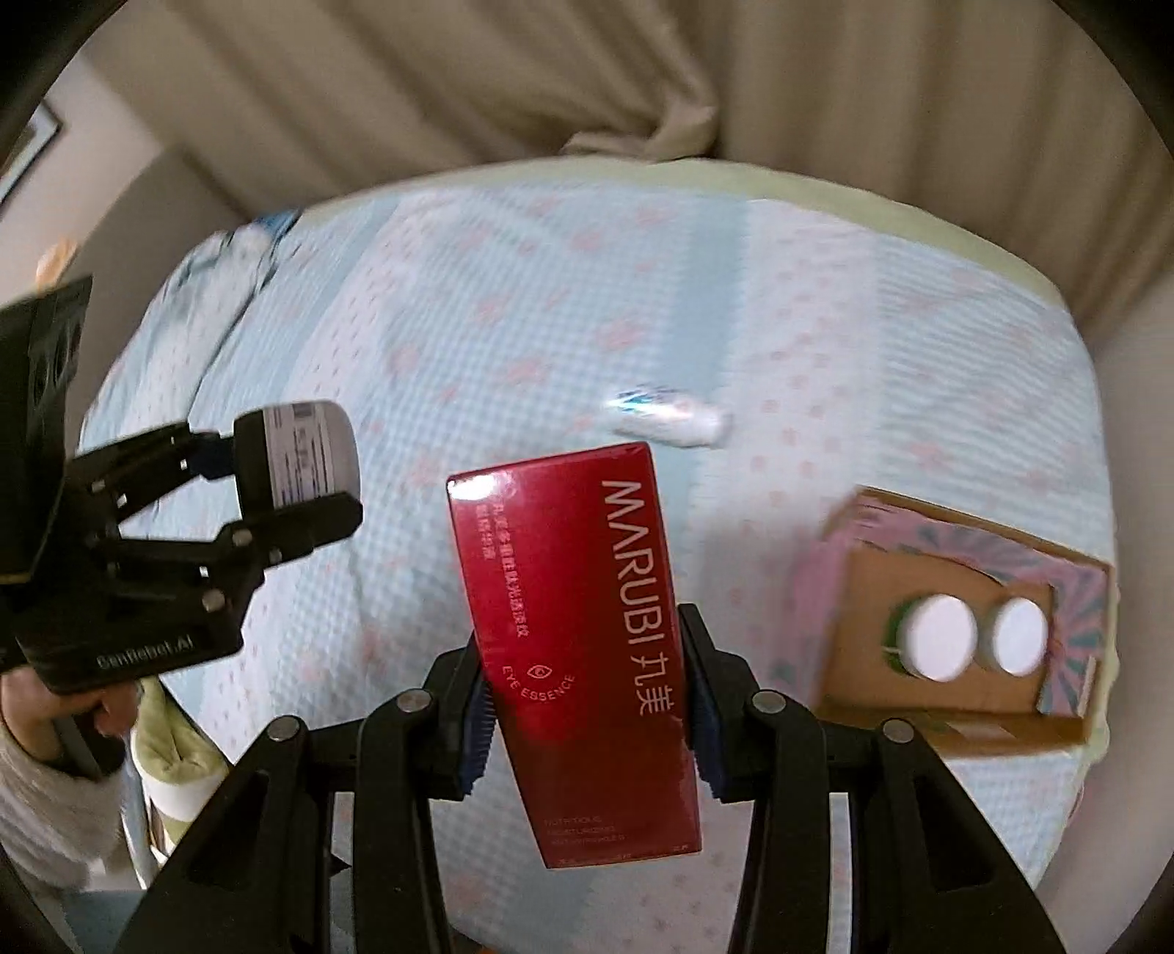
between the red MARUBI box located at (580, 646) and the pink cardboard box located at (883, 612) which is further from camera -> The pink cardboard box.
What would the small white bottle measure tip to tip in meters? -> 0.121 metres.
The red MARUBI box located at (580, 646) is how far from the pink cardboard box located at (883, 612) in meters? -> 0.345 metres.
